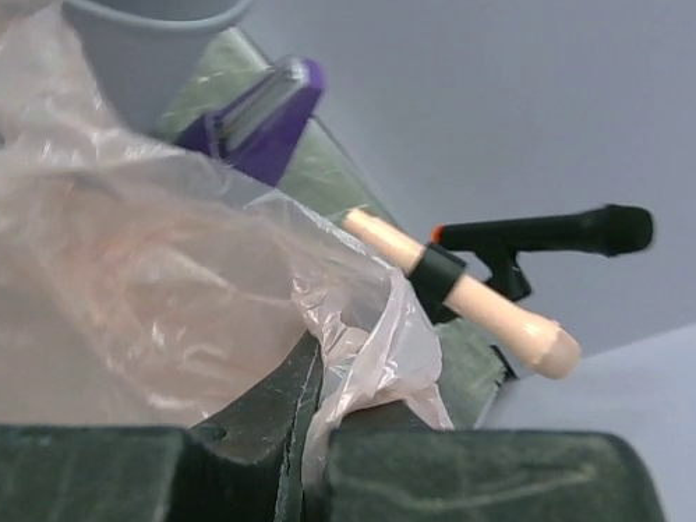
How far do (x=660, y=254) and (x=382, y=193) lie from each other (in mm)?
389

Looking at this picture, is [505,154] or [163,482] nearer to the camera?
[163,482]

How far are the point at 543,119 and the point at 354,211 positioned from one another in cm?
31.1

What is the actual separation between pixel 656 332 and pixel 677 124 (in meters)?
0.272

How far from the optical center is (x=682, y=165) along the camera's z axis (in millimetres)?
592

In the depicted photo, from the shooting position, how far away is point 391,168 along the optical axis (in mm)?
817

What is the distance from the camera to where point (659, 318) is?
2.259ft

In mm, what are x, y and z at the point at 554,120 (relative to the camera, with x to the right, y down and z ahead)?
(245, -167, 648)

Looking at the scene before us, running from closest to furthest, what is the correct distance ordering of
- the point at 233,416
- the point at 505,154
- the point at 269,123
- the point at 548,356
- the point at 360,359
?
the point at 233,416
the point at 360,359
the point at 548,356
the point at 269,123
the point at 505,154

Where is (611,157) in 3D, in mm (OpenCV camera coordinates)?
(306, -121, 631)

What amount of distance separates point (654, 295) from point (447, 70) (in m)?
0.384

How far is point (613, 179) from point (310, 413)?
65.2 centimetres

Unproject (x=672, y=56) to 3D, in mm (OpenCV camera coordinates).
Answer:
(329, -207, 548)

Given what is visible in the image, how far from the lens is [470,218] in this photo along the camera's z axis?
78.0 centimetres

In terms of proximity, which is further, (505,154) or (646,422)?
(505,154)

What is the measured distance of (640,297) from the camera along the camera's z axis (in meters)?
0.691

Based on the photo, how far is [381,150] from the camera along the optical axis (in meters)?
0.811

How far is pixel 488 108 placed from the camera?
0.686 metres

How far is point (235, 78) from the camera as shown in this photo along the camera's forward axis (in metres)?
0.768

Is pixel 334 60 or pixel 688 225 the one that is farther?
pixel 334 60

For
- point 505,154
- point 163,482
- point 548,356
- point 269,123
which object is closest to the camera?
point 163,482

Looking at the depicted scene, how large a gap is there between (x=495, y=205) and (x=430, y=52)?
220mm

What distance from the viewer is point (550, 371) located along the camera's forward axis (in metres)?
0.455
